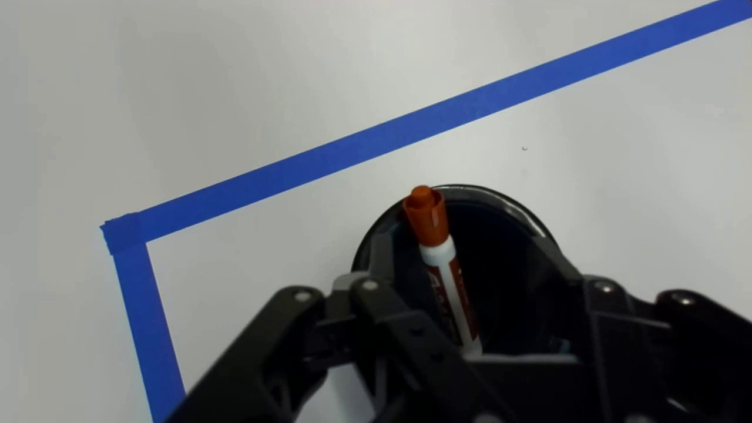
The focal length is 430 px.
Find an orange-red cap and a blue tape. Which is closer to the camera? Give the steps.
Orange-red cap: pixel (424, 206), depth: about 19.2 cm
Blue tape: pixel (137, 228), depth: about 30.3 cm
Compare the depths: 19.2 < 30.3
Closer to the camera: orange-red cap
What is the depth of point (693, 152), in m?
0.312
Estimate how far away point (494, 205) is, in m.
0.214
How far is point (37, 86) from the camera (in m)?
0.334
